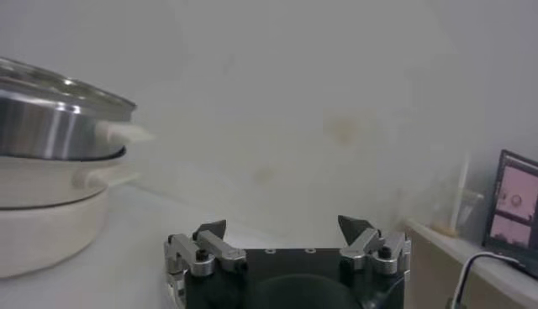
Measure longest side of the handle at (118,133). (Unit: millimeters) 78 mm
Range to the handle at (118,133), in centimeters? 33.4 cm
